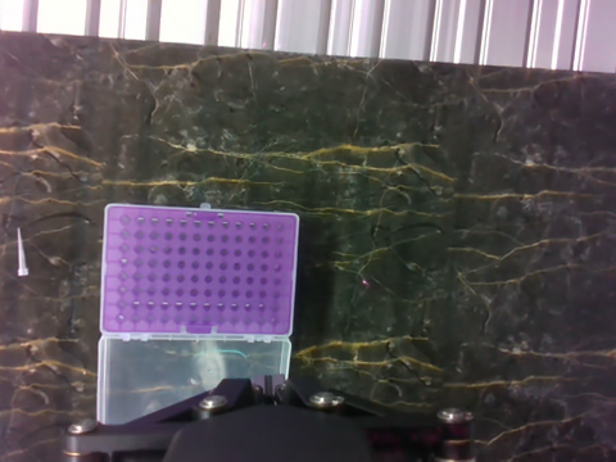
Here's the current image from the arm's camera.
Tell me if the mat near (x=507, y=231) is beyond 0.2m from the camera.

yes

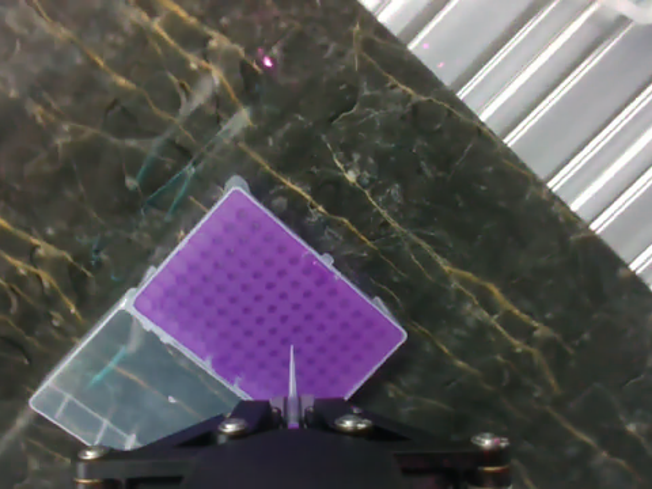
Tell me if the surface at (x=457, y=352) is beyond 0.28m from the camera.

yes

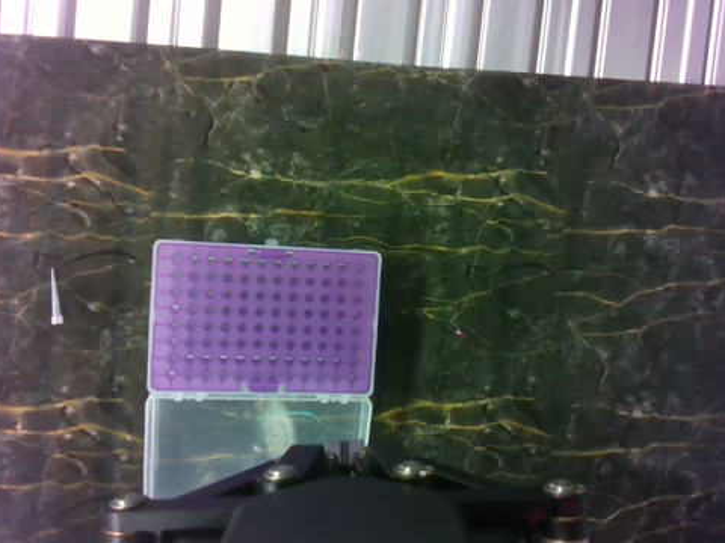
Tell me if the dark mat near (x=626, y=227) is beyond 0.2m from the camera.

yes

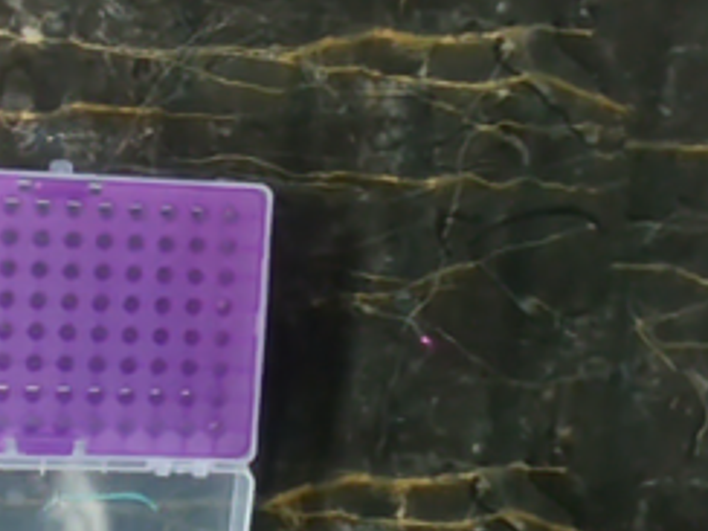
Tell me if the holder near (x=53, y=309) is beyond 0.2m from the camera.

yes

